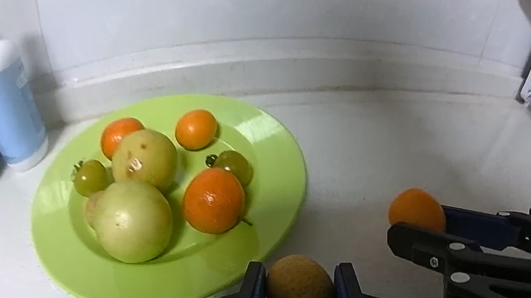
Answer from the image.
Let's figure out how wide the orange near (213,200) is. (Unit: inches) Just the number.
1.4
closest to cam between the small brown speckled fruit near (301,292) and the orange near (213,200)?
small brown speckled fruit
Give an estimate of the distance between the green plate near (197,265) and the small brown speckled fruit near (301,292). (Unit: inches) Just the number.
3.3
